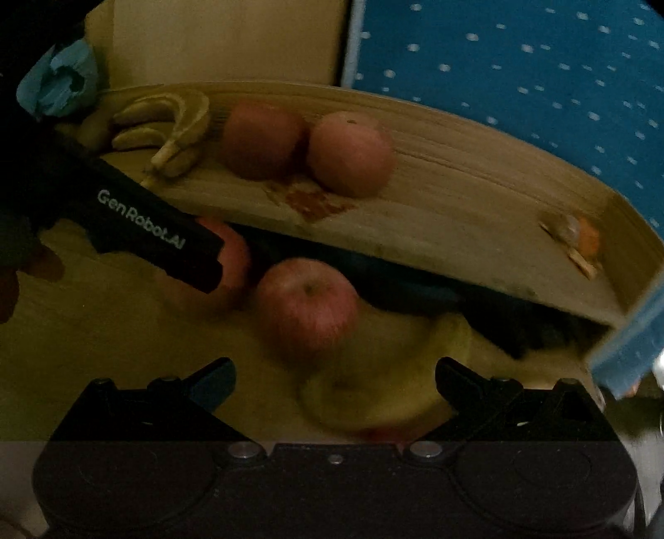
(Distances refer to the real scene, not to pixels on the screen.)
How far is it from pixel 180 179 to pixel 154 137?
83mm

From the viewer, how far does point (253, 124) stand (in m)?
0.196

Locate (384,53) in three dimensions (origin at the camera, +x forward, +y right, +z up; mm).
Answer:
(203, 41, 193)

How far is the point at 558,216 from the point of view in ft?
0.769

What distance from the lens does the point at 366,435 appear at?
0.545ft

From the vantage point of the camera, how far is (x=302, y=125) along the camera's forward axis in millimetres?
209

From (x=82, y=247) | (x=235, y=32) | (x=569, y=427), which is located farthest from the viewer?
(x=82, y=247)

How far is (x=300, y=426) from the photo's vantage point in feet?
0.559

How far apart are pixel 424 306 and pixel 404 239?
0.198 ft

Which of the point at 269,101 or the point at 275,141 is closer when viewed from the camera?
the point at 275,141

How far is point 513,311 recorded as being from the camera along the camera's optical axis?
21.2 cm

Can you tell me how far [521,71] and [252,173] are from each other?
24.0cm

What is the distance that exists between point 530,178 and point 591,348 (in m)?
0.169

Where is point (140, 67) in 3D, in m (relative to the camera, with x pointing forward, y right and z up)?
(0.240, -0.226, 0.254)

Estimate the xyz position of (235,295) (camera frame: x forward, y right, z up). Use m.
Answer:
(0.201, -0.066, -0.006)

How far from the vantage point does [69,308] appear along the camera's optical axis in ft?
0.642

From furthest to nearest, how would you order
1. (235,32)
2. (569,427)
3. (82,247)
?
(82,247) → (235,32) → (569,427)

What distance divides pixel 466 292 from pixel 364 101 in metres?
0.174

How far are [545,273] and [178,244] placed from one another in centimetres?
23.9

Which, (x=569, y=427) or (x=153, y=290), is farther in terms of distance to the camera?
(x=153, y=290)

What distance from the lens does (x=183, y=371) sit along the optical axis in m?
0.182

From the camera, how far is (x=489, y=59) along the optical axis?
0.583 feet
